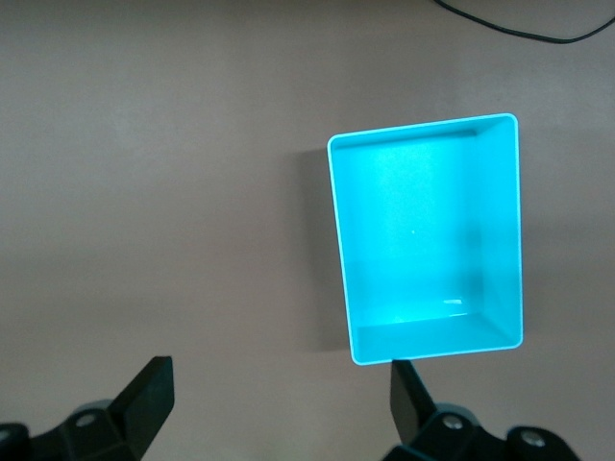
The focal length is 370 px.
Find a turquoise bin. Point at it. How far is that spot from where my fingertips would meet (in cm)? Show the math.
Where the fingertips would meet: pixel (285, 367), depth ≈ 16.4 cm
Turquoise bin: pixel (426, 194), depth ≈ 58.1 cm
Forward = object depth - fingertip depth = 58.1 - 16.4 = 41.7 cm
Right of the fingertips ≈ 19.3 cm
Down from the fingertips ≈ -11.9 cm
Total distance = √(forward² + right² + down²) = √(41.7² + 19.3² + (-11.9)²) = 47.5 cm
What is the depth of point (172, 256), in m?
0.610
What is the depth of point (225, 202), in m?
0.592
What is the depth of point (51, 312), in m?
0.632
